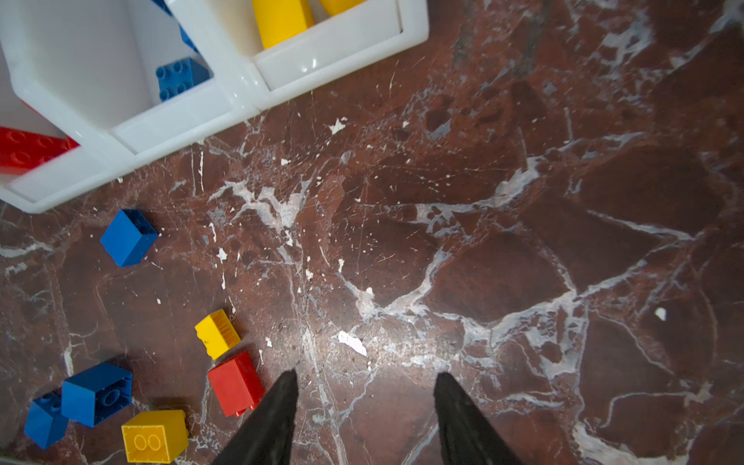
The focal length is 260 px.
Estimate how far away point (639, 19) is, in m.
0.158
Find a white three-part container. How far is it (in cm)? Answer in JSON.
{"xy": [83, 50], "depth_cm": 19.0}
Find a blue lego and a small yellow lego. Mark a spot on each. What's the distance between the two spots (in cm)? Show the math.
Blue lego: pixel (128, 239), depth ≈ 23.2 cm
Small yellow lego: pixel (156, 434), depth ≈ 22.9 cm
Offset across the image ≈ 16.2 cm
Depth offset = 23.2 − 22.9 = 0.3 cm
Total distance = √(offset across the image² + depth offset²) = √(16.2² + 0.3²) = 16.2 cm
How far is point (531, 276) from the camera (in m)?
0.178
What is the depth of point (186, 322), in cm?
24.2
